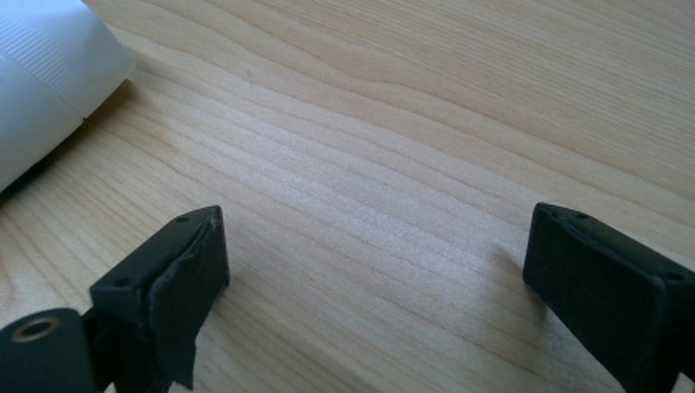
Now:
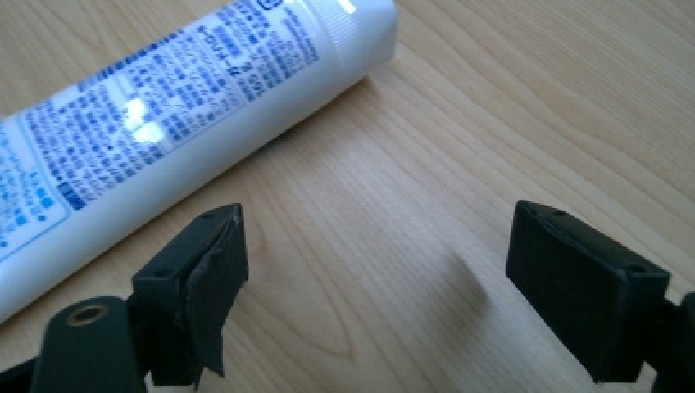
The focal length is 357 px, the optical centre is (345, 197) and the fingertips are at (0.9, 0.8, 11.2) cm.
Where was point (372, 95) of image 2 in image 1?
[141, 106]
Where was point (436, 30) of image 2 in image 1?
[211, 26]
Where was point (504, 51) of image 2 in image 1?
[283, 28]
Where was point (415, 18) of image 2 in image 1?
[189, 21]
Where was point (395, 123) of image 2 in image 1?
[168, 127]
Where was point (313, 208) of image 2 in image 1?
[74, 240]
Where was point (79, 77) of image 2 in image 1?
out of view
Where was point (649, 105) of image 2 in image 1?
[436, 39]
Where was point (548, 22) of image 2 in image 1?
out of view
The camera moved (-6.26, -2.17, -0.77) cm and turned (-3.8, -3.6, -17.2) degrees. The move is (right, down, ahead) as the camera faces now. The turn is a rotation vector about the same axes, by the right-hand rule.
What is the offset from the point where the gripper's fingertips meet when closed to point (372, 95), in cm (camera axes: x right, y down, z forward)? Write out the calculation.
Same point in image 1: (141, 106)
Lens distortion: small
With the camera's turn undone = (141, 106) rotated by (3.8, 3.6, 17.2) degrees = (204, 31)
Parallax in x = 204 − 372 = -168 px
Pixels from centre = 204 − 345 = -141 px
Depth = (focal length × move right − pixels from centre × move ahead) ÷ parallax = (357 × (-6.26) − (-141) × (-0.77)) ÷ (-168) = (-2234.82 − 108.57) ÷ (-168) = -2343.39 ÷ (-168) = 13.9 cm
Right of the camera = (x − centre x) × depth ÷ focal length = (372 − 345) × 13.9 ÷ 357 = 1.1 cm
Down from the camera = (y − centre y) × depth ÷ focal length = (95 − 197) × 13.9 ÷ 357 = -4.0 cm
From the fingertips = (right, down, depth) − fingertips = (1.1, -4.0, 13.9) − (0.9, 0.8, 11.2) = (0.2, -4.8, 2.7) cm
Between the fingers? no
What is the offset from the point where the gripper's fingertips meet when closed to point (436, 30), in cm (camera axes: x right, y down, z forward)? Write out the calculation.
Same point in image 1: (211, 26)
Lens distortion: small
With the camera's turn undone = (211, 26) rotated by (3.8, 3.6, 17.2) degrees = (292, -30)
Parallax in x = 292 − 436 = -144 px
Pixels from centre = 292 − 345 = -53 px
Depth = (focal length × move right − pixels from centre × move ahead) ÷ parallax = (357 × (-6.26) − (-53) × (-0.77)) ÷ (-144) = (-2234.82 − 40.81) ÷ (-144) = -2275.63 ÷ (-144) = 15.8 cm
Right of the camera = (x − centre x) × depth ÷ focal length = (436 − 345) × 15.8 ÷ 357 = 4.0 cm
Down from the camera = (y − centre y) × depth ÷ focal length = (30 − 197) × 15.8 ÷ 357 = -7.4 cm
From the fingertips = (right, down, depth) − fingertips = (4.0, -7.4, 15.8) − (0.9, 0.8, 11.2) = (3.1, -8.2, 4.6) cm
Between the fingers? no
